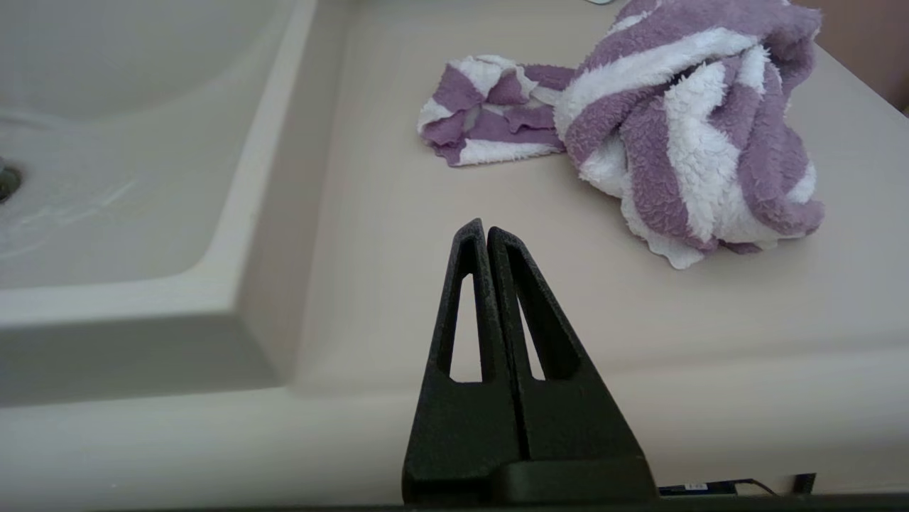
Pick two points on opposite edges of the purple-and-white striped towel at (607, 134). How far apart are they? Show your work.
Real span ≈ 18.8 cm
Endpoints: (423, 138), (793, 131)
Apparent span = √((793 - 423)² + (138 - 131)²) = 370 px
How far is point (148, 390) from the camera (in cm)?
18.4
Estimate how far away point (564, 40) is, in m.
0.367
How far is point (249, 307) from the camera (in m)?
0.166
